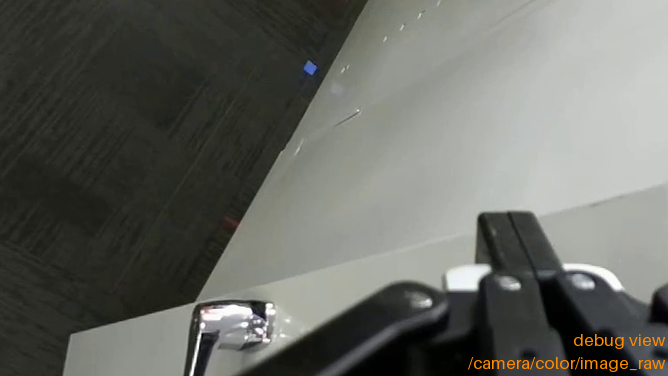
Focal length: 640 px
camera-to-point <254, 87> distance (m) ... 1.40
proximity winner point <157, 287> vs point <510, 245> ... point <510, 245>
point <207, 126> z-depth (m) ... 1.33
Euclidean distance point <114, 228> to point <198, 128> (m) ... 0.26
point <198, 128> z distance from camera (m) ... 1.31
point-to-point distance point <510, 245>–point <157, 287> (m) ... 1.13
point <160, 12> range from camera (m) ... 1.33
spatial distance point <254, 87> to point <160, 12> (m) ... 0.24
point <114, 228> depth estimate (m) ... 1.19
